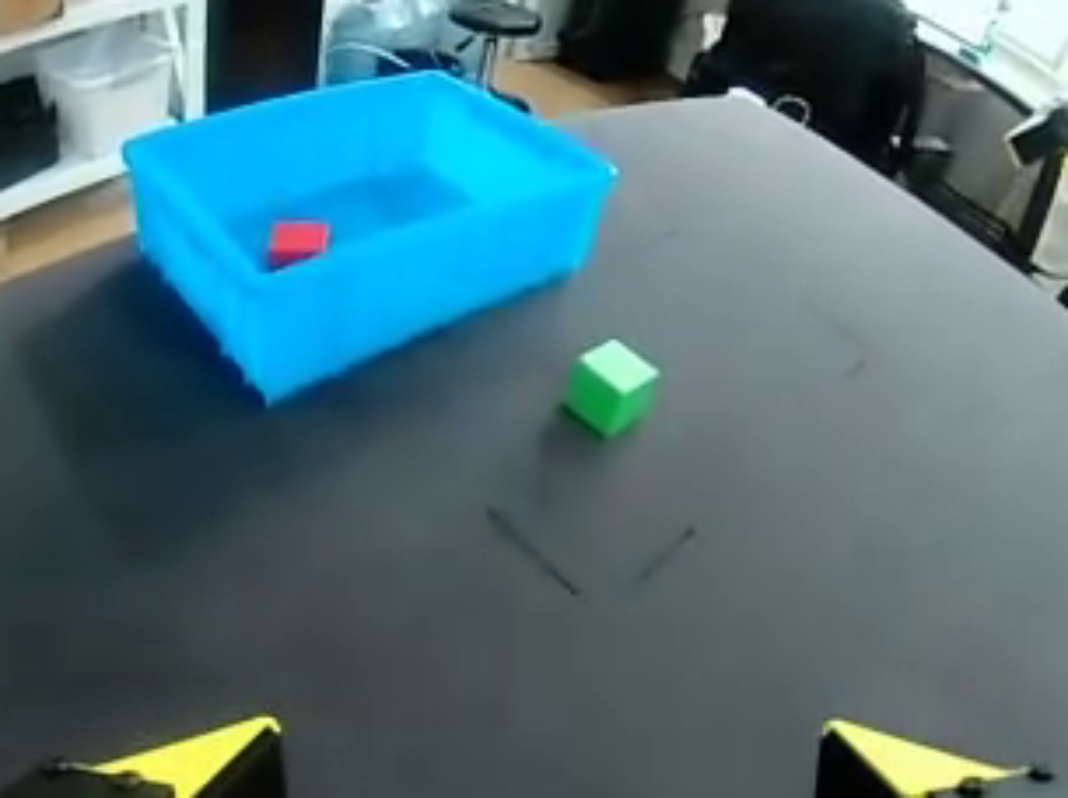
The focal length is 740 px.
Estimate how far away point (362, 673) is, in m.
0.246
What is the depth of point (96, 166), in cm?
142.8
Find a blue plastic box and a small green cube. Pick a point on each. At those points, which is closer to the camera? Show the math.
Blue plastic box: pixel (292, 159), depth ~ 40.5 cm
Small green cube: pixel (611, 386), depth ~ 33.3 cm
Depths: 33.3 < 40.5
Answer: small green cube
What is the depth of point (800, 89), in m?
1.631
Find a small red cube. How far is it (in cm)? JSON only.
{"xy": [292, 239], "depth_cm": 34.5}
